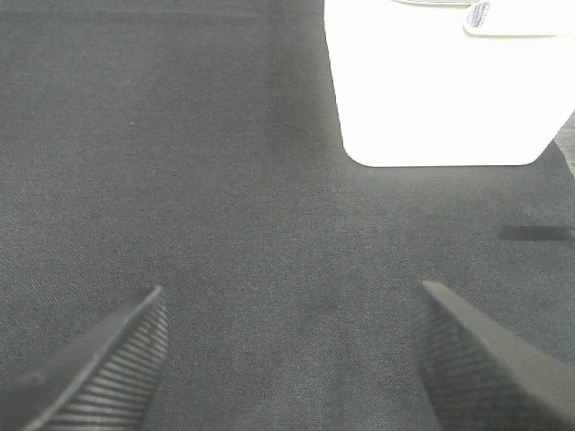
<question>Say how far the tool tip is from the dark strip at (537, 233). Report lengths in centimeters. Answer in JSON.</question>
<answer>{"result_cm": 38.7}</answer>
